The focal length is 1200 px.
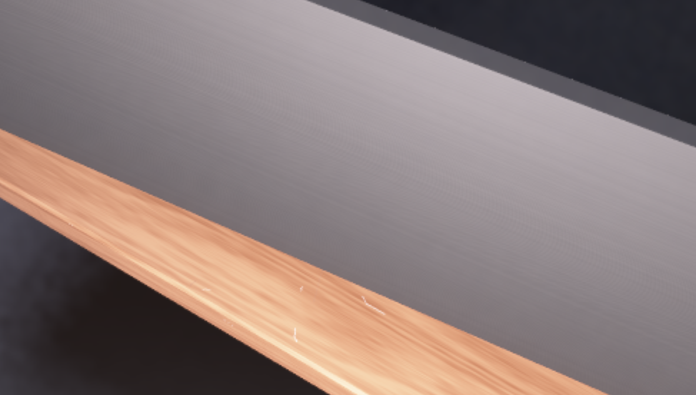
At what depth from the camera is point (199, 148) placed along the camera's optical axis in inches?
21.35

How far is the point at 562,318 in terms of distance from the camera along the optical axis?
508 mm

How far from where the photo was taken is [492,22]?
65.7cm

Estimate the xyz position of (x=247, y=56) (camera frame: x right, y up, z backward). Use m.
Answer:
(-0.037, 0.052, -0.449)

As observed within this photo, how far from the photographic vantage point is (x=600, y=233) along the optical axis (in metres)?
0.432

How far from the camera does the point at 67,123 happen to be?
595 mm

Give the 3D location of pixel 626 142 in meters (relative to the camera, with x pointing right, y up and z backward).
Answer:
(0.088, 0.017, -0.376)

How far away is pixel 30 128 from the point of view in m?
0.625

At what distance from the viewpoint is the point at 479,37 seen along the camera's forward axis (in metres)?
0.652

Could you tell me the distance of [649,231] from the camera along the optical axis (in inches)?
16.30

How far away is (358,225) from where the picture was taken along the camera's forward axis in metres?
0.529
